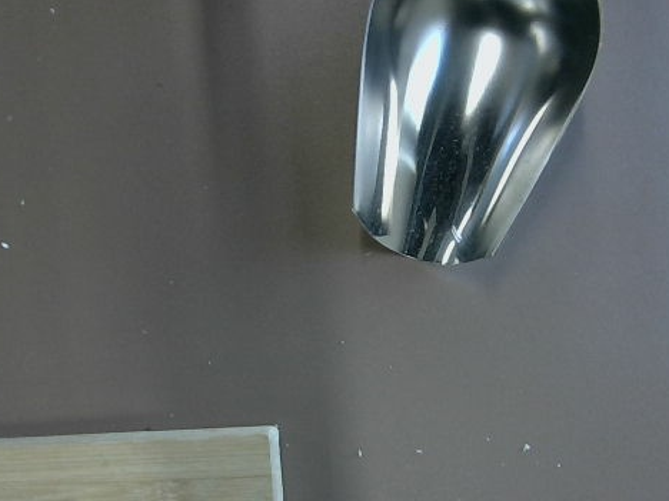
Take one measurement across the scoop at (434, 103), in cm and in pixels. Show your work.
Real span ≈ 9.2 cm
Edge pixels: (357, 99), (573, 113)
Span in pixels = √((573 - 357)² + (113 - 99)²) = 216 px
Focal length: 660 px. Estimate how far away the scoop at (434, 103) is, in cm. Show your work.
Depth = focal length · real span / span in pixels = 660 · 9.2 / 216 = 28.1 cm
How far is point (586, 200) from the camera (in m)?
0.315
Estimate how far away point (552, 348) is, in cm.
31.9
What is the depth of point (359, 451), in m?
0.327
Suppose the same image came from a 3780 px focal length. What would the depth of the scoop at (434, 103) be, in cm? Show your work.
Depth = focal length · real span / span in pixels = 3780 · 9.2 / 216 = 161.0 cm
